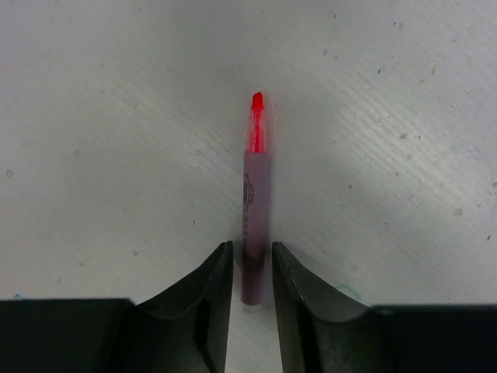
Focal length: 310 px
How long would the pen be if I held it up to a ruler?
~10.4 cm.
Looking at this photo, what's the depth of the pen?
~14.1 cm.
The pen width?
~1.3 cm.
